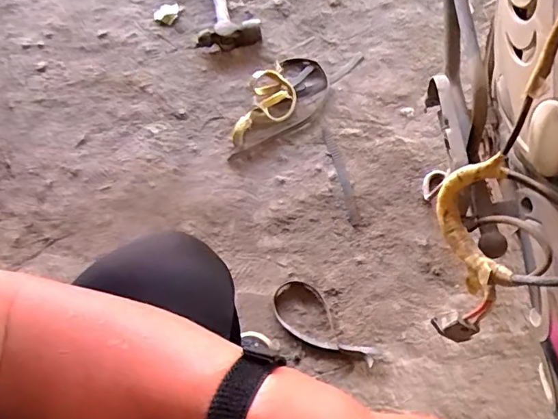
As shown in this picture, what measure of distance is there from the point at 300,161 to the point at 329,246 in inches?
6.54

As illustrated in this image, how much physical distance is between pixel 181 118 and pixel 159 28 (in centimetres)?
22.6

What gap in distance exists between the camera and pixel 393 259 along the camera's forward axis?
2.617 feet

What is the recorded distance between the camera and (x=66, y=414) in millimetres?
272

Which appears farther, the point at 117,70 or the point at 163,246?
the point at 117,70

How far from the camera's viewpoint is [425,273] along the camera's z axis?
78.3cm

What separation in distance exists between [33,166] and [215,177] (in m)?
0.332

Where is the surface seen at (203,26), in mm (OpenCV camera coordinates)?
(-147, -364, 1006)

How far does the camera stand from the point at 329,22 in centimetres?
98.9

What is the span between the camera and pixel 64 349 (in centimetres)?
26.9

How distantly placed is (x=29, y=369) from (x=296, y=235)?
0.591 meters

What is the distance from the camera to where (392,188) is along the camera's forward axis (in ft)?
2.767

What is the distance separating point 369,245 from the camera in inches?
31.96

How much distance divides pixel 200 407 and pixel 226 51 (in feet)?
2.783

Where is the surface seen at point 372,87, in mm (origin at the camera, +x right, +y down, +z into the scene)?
(181, -233, 929)

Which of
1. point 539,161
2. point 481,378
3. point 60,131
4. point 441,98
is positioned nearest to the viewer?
point 539,161

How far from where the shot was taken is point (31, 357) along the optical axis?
10.54 inches

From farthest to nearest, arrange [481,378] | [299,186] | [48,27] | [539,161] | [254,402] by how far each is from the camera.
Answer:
[48,27], [299,186], [481,378], [539,161], [254,402]

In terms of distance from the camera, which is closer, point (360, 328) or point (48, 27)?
point (360, 328)

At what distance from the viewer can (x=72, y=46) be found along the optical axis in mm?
1060

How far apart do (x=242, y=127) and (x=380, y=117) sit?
25.5 cm

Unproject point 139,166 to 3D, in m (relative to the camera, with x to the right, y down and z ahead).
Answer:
(-0.254, -0.078, 0.930)
